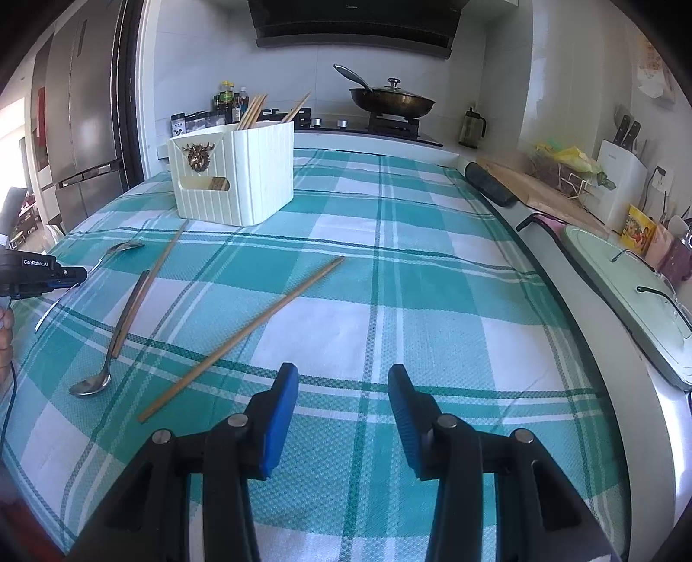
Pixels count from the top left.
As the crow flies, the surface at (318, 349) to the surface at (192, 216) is 28.6cm.
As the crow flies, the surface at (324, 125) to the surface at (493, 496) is 99.7cm.
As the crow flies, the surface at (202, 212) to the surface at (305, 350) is 26.3cm.
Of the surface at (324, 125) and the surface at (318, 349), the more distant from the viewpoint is the surface at (324, 125).
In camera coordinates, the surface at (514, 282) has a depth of 26.3cm.
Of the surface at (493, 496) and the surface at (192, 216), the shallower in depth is the surface at (493, 496).
